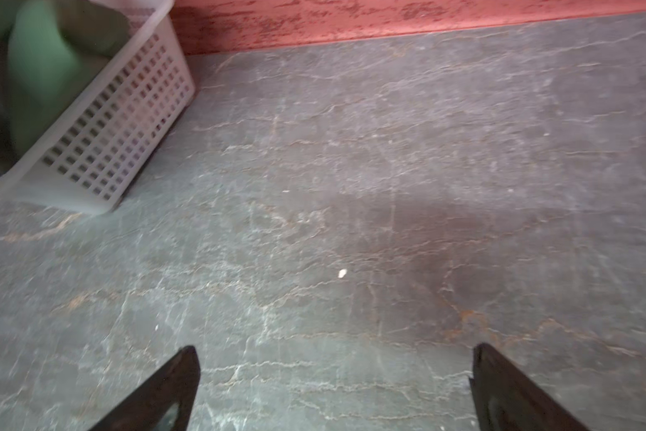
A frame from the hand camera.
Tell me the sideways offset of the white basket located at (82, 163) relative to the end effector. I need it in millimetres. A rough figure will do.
About 240 mm to the left, I think.
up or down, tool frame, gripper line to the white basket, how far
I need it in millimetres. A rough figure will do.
That's 2 mm up, gripper frame.
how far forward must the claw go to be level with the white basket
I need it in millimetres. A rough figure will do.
About 191 mm along the axis.
